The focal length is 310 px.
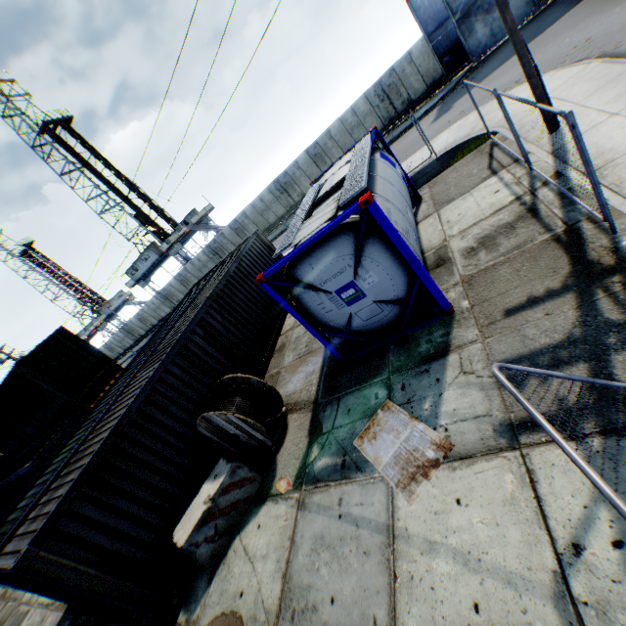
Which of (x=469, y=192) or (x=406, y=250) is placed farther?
(x=469, y=192)

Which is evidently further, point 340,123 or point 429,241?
point 340,123

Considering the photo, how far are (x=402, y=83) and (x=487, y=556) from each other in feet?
90.9

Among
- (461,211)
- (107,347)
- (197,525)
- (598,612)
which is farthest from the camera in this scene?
(107,347)

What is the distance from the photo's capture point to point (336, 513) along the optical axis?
5.14 meters

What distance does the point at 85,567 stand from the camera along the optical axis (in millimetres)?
5316

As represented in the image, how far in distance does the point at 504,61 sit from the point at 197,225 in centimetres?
3929

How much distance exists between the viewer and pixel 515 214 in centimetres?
721

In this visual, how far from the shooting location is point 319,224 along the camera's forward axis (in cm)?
648

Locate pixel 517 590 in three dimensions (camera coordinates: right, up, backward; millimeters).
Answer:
(2069, -2800, -3160)

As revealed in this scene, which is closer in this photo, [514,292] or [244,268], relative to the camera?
[514,292]

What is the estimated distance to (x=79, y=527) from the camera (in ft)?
18.1

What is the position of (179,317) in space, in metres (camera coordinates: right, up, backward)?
(-5.06, -0.17, -11.85)

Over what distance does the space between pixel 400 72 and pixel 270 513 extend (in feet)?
90.4

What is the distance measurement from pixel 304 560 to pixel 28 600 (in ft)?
44.0

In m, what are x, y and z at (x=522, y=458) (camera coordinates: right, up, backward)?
(2.61, -1.81, -3.90)

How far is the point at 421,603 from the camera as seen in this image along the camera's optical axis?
3611 millimetres

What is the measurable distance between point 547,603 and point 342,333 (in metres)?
5.24

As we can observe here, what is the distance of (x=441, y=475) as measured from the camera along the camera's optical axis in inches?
174

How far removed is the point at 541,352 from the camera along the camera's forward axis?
4.64m

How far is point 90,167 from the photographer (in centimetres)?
4038

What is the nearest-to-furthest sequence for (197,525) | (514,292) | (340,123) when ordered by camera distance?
1. (514,292)
2. (197,525)
3. (340,123)

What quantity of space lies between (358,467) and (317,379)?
2.97 m
